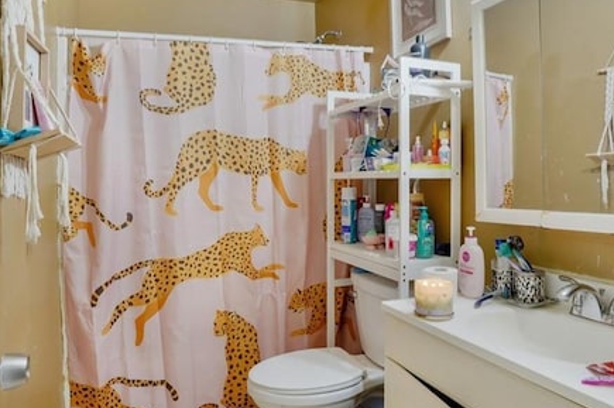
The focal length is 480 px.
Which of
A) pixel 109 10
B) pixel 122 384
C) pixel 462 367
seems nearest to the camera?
pixel 462 367

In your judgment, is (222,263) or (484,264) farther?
(222,263)

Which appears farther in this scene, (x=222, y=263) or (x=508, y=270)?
(x=222, y=263)

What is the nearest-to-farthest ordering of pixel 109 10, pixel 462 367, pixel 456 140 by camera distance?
pixel 462 367, pixel 456 140, pixel 109 10

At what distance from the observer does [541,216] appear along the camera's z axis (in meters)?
1.38

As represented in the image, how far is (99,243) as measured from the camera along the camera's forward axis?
6.85 feet

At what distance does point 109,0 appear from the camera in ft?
9.02

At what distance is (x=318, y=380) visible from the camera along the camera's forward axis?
177cm

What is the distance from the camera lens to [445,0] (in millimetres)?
1822

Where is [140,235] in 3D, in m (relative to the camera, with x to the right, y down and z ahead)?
(-0.74, 0.14, 2.14)

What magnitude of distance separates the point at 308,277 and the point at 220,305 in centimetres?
45

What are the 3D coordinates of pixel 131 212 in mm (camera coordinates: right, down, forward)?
(-773, 36, 2129)

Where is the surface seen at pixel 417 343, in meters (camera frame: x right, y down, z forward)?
(0.29, 0.37, 1.27)

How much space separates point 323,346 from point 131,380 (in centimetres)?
92

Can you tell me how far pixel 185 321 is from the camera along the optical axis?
86.8 inches

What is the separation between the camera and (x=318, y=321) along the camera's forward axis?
8.00ft

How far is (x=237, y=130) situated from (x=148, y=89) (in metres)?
0.43

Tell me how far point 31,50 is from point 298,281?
4.92 feet

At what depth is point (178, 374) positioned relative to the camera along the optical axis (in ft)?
7.24

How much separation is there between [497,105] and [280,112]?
108cm

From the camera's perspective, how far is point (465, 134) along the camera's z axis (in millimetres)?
1765

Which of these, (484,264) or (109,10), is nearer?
(484,264)

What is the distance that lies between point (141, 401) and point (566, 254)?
6.02 feet
